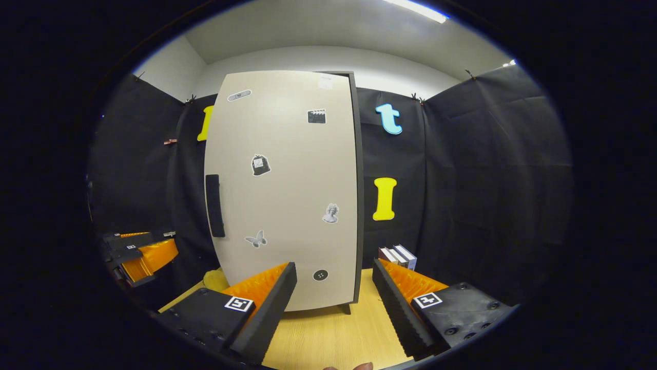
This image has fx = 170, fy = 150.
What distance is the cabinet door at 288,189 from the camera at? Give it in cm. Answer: About 30.3 cm from the camera.
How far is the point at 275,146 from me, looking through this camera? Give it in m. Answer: 0.293 m, roughly.
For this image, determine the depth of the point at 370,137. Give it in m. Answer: Its depth is about 0.908 m.
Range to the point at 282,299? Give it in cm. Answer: The depth is 9.3 cm.
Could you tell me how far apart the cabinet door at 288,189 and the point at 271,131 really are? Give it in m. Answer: About 0.133 m, straight-line.
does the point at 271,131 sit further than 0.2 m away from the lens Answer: Yes.
